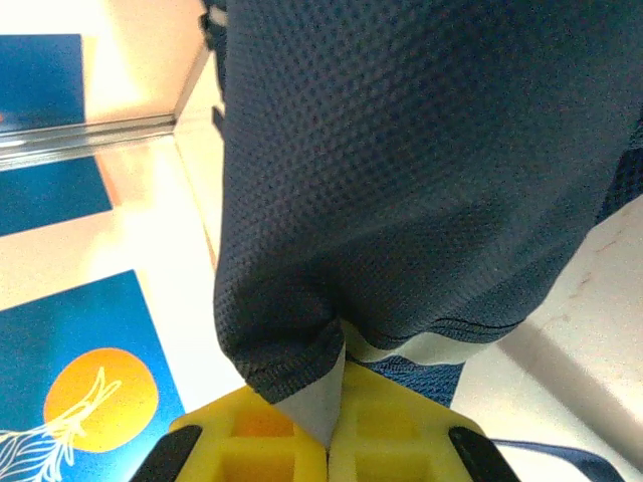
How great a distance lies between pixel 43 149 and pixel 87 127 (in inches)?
2.92

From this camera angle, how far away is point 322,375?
6.3 cm

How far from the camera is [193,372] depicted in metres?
0.711

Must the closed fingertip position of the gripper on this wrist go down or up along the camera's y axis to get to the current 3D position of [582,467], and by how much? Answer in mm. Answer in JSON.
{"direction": "down", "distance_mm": 96}

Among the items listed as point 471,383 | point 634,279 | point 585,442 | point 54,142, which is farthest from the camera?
point 54,142

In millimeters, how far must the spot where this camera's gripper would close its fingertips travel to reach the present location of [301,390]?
35

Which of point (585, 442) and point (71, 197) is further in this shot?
point (71, 197)

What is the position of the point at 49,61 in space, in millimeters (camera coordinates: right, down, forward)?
(-313, -208, 453)

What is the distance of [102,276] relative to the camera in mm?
656

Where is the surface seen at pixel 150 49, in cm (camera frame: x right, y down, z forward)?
(-21.4, -24.2, 49.5)

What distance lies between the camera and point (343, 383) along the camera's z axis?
0.261ft

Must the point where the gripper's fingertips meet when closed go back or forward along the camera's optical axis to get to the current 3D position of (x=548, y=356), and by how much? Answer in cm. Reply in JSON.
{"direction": "forward", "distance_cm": 13.0}

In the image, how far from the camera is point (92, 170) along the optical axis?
66.8 cm

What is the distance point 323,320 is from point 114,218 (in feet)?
2.315

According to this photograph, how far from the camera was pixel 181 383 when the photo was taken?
2.289ft

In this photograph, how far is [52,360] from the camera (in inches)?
23.86

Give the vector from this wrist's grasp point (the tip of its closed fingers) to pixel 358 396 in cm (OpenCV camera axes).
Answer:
(0.6, -0.5, -2.0)

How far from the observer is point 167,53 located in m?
0.515

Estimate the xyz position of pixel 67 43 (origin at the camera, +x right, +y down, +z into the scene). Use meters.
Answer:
(-0.278, -0.218, 0.432)

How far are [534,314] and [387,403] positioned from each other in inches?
7.35

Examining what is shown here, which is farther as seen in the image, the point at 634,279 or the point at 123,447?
the point at 123,447

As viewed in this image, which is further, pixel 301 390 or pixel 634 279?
pixel 634 279

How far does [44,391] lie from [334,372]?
70.9 centimetres

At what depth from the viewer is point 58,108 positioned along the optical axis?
1.844ft

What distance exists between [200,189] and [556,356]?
23.15 inches

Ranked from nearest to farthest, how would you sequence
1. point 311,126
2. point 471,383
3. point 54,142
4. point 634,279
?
point 311,126, point 634,279, point 471,383, point 54,142

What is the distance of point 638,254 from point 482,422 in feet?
0.543
